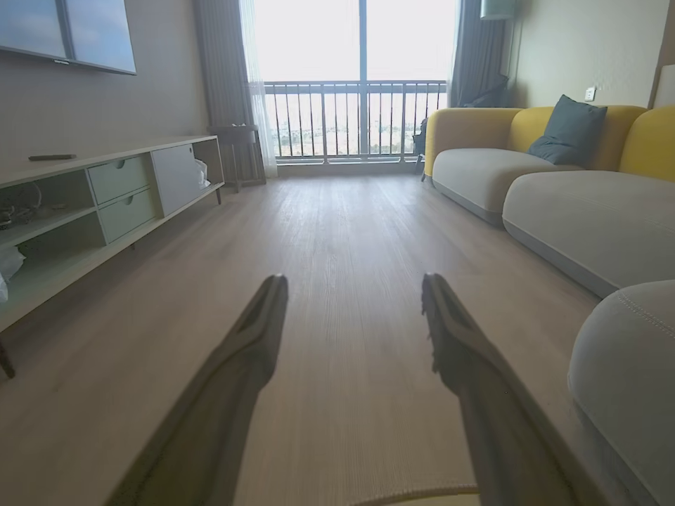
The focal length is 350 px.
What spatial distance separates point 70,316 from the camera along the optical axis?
1.238 metres

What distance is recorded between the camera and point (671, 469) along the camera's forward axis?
420 millimetres

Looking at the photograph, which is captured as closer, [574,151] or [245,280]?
[245,280]

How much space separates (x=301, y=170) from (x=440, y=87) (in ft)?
5.520

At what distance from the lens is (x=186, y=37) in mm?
2824

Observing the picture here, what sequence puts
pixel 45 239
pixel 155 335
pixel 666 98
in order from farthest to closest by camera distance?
pixel 666 98 → pixel 45 239 → pixel 155 335

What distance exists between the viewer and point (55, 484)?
67.5cm

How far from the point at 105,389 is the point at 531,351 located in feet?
3.691

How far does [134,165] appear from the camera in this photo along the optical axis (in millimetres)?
1494

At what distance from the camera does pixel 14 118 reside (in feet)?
4.220

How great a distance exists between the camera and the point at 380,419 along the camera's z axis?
757 mm

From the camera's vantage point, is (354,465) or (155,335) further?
(155,335)

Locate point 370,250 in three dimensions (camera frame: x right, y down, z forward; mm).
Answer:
(159, -11, 1663)

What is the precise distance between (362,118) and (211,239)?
7.685 feet

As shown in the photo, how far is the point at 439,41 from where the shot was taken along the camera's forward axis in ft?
10.830

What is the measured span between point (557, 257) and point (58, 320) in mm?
1805

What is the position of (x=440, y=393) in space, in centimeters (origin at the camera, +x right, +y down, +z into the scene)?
(24.3, 33.5, 81.2)
